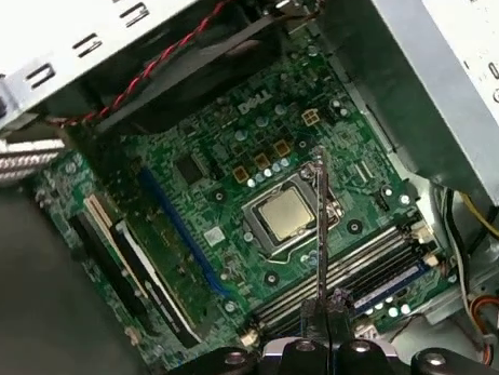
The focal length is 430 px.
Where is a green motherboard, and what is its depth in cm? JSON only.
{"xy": [204, 202], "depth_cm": 32.8}
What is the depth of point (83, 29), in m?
0.166
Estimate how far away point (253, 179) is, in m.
0.320
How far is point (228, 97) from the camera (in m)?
0.325
